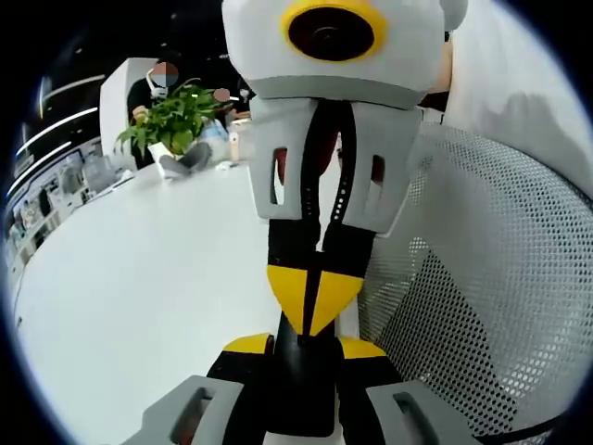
Input: Find the distance between the potted plant at pixel (171, 120) and the point at (345, 208). [cm] Return JSON.
Output: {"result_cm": 64.9}
Input: Give me the range from the camera to the potted plant at pixel (171, 120). [cm] Return JSON.
Output: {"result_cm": 41.1}
Input: camera to the point at (445, 298) distance pls
[cm] Return JSON.
Output: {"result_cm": 13.1}
